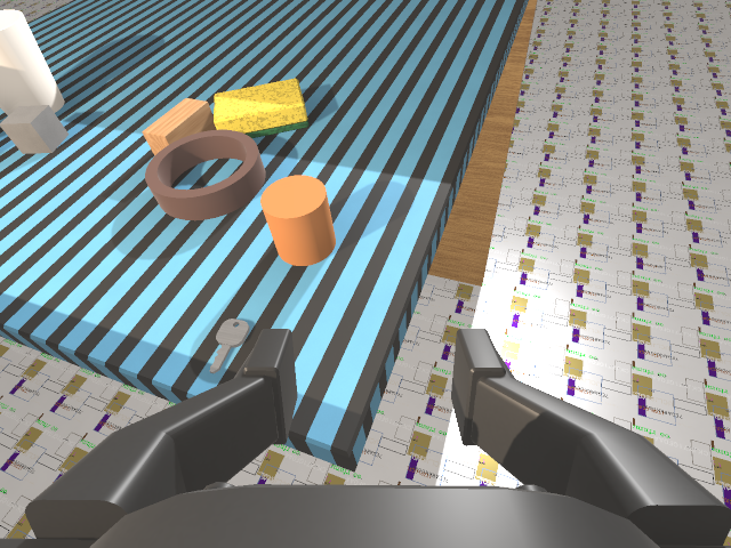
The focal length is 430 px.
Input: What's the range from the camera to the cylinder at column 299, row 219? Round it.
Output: 0.28 m.
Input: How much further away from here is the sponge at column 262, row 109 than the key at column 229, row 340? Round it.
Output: 0.14 m.
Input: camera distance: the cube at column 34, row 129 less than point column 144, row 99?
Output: Yes.
